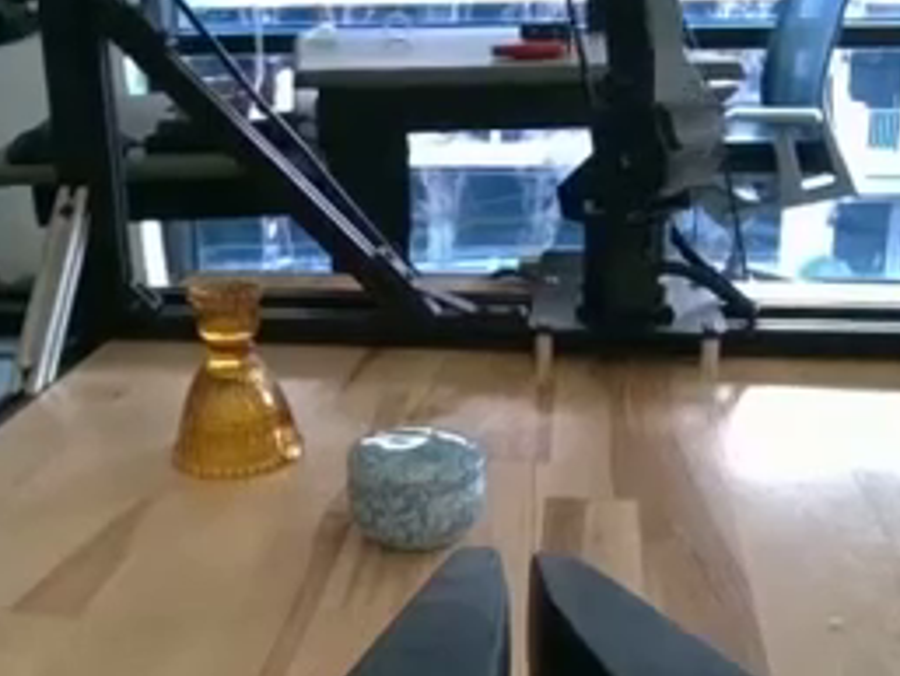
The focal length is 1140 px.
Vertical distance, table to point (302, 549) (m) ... 0.000
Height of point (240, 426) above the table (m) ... 0.022
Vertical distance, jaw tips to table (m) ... 0.186
